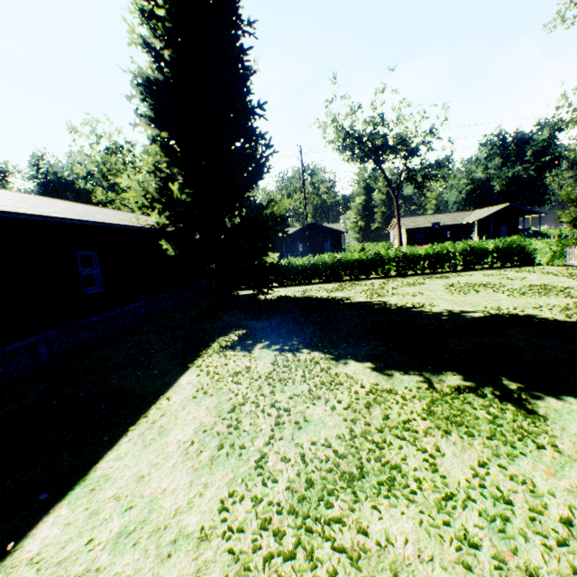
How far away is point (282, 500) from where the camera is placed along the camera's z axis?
138 inches

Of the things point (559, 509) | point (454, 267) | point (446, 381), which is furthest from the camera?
point (454, 267)

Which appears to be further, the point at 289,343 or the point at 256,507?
the point at 289,343

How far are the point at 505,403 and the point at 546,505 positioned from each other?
6.80 feet

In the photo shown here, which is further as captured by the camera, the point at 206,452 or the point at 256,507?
the point at 206,452

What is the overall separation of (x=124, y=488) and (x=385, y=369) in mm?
5372

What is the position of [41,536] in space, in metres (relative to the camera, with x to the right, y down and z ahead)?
(-2.84, 2.86, 3.32)

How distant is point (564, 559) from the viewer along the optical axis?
2609mm

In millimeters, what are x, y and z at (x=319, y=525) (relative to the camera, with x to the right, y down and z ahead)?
(339, 2581, 3146)

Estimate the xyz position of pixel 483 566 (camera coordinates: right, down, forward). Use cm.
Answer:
(177, 252, 261)

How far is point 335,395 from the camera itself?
5.69m

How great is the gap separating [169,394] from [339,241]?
48460 millimetres

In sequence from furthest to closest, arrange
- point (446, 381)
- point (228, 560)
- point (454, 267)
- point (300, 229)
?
point (300, 229)
point (454, 267)
point (446, 381)
point (228, 560)

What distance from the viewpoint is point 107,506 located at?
3.66 metres

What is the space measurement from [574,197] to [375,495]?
29632mm

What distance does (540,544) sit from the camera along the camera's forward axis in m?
2.75

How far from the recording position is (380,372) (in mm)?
6590

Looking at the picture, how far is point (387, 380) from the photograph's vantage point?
6.19 m

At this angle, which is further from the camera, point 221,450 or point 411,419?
point 411,419

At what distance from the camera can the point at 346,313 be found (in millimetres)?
12398

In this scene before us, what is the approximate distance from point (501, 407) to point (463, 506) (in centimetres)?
232

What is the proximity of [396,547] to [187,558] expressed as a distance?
6.87 feet

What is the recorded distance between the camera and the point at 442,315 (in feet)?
35.3
